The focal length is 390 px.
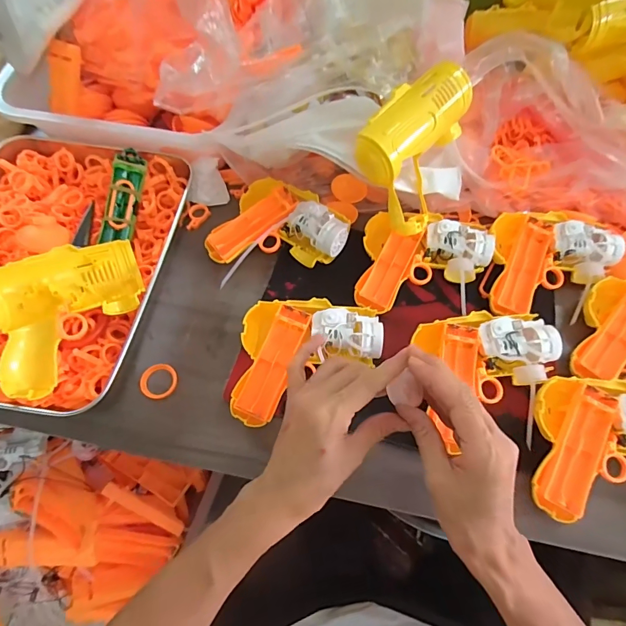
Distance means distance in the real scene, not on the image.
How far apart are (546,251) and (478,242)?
0.08 meters

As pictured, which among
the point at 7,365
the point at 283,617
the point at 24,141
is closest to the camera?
the point at 7,365

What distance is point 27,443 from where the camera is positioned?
0.43 m

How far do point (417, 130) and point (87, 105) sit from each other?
410 millimetres

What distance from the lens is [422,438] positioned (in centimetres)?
28.2

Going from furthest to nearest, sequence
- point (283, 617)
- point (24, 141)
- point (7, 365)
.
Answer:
point (24, 141)
point (283, 617)
point (7, 365)

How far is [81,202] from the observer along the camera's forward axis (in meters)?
0.46

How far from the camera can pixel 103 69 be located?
47.8cm

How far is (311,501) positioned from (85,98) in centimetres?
53.0

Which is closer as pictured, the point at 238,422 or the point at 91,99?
the point at 238,422

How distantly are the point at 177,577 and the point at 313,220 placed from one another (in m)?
0.34

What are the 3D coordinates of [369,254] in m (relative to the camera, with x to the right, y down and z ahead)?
(0.062, -0.064, 0.431)

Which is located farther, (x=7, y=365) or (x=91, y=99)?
(x=91, y=99)

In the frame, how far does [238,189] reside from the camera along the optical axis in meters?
0.50

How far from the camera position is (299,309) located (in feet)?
1.27

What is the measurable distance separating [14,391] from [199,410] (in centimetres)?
15.3

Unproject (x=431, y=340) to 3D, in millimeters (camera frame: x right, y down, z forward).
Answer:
(115, 27, 380)

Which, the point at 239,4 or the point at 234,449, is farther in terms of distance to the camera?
the point at 239,4

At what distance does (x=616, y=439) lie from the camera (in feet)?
1.13

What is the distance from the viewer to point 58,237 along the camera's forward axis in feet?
1.39

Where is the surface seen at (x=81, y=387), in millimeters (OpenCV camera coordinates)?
(-208, 67, 353)

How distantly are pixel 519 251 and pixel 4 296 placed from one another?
516 millimetres

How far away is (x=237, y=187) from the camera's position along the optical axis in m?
0.51
